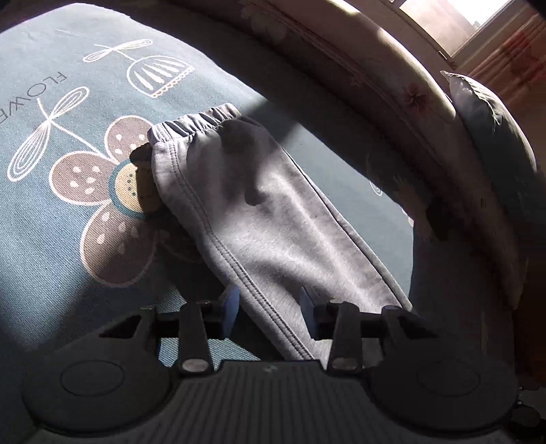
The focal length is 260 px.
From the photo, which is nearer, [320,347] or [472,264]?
[320,347]

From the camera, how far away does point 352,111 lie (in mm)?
516

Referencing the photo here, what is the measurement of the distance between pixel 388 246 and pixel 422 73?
0.422m

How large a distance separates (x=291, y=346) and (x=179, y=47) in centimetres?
44.7

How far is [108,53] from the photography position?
0.245 m

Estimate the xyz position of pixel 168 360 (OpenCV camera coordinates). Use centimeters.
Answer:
(-7.0, 9.0, 14.9)

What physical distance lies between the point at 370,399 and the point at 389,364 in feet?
0.044

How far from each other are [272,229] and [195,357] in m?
0.178

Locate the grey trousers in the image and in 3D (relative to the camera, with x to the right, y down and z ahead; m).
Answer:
(270, 219), at (0.000, -0.010, 0.241)

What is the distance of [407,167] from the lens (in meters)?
0.535

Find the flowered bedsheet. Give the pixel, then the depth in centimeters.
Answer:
(61, 212), 15.4 centimeters

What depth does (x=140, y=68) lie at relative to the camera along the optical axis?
260 mm

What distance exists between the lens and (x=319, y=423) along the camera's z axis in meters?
0.040

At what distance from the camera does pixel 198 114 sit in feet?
0.810

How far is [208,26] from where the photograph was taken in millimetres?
413

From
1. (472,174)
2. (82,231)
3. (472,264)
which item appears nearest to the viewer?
(82,231)

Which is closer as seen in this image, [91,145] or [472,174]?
[91,145]

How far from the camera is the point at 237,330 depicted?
0.621 feet

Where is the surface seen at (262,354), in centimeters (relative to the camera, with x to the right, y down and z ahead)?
(-0.6, 10.0, 18.9)
